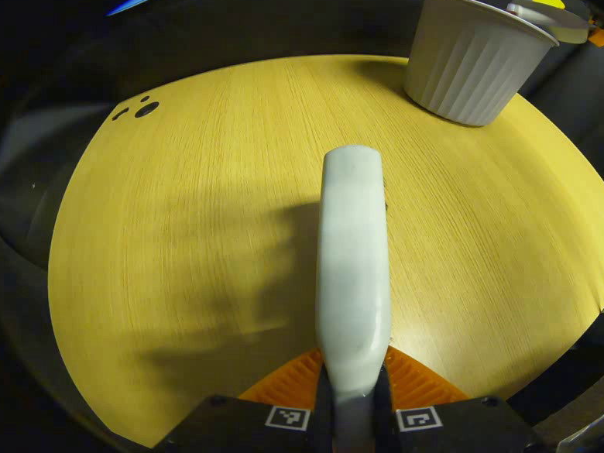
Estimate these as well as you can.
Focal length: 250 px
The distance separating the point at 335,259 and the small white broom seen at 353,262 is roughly nine millimetres.
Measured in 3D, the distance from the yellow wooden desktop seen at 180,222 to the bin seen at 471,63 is four hundred thirty-two millimetres.
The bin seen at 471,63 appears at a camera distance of two hundred eight millimetres.
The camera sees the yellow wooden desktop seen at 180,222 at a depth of two hundred forty-six millimetres.
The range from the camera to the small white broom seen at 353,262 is one hundred eleven millimetres.
